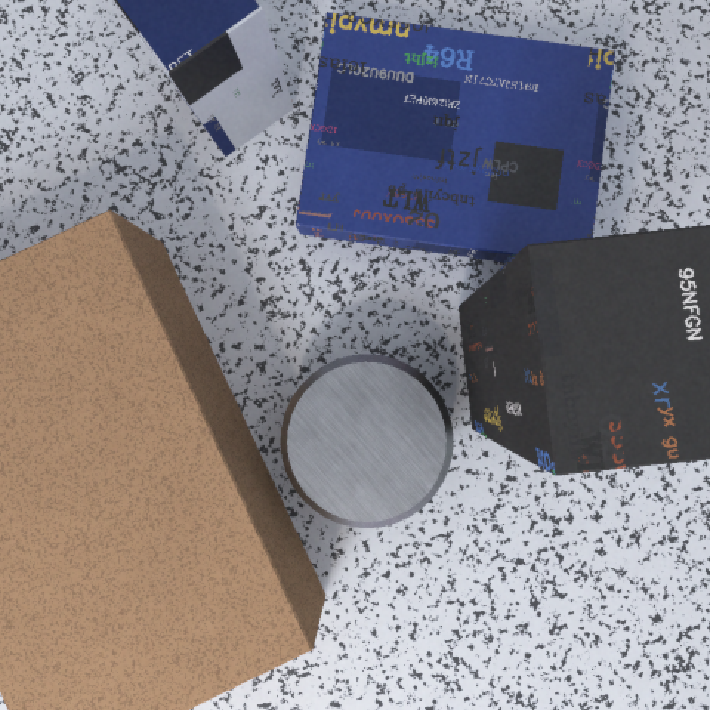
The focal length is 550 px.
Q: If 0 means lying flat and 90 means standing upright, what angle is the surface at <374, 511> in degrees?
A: Approximately 0°
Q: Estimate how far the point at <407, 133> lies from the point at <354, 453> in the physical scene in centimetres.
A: Approximately 16.7 centimeters
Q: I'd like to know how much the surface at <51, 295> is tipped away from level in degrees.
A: Approximately 0°
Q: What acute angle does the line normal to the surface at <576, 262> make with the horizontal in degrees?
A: Approximately 90°
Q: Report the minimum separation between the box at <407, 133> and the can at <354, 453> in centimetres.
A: Approximately 6.1 centimeters
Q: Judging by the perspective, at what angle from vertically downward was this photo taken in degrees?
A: Approximately 3°
